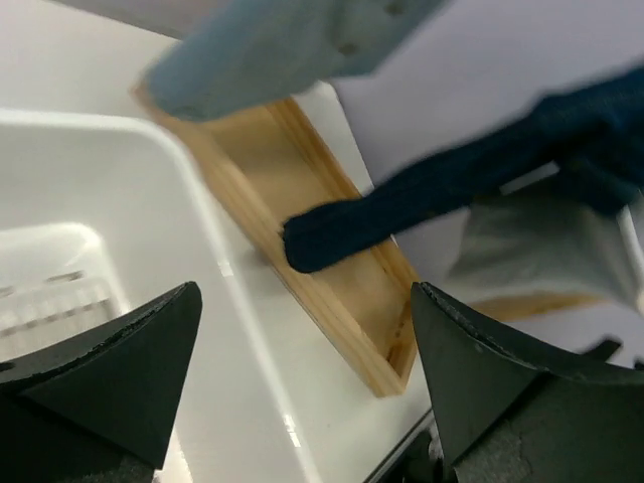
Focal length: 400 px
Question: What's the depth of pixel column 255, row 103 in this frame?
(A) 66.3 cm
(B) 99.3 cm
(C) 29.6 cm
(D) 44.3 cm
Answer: (D)

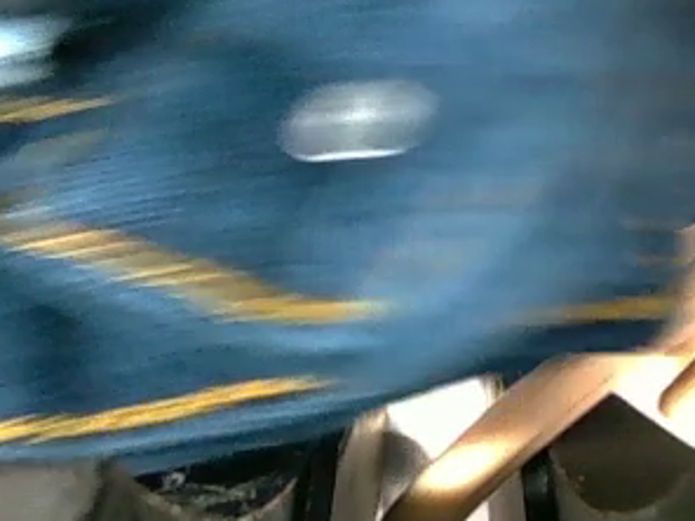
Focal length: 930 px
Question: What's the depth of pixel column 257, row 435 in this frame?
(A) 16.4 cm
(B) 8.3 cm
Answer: (B)

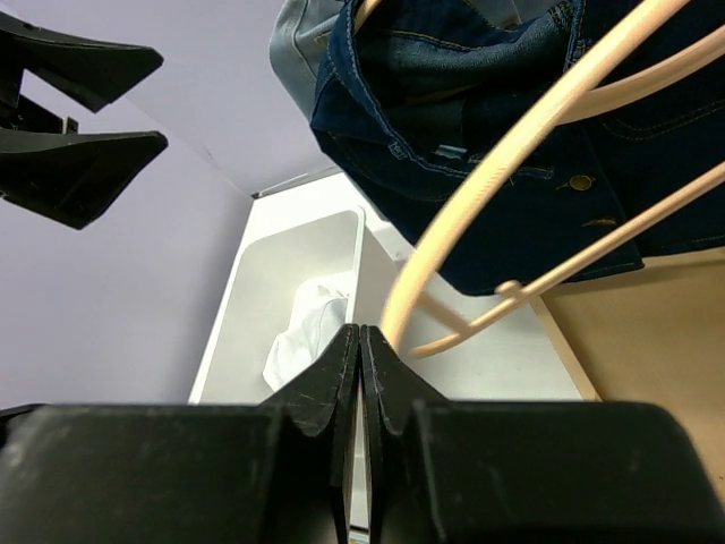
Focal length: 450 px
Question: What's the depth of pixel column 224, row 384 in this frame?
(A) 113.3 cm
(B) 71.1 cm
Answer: (B)

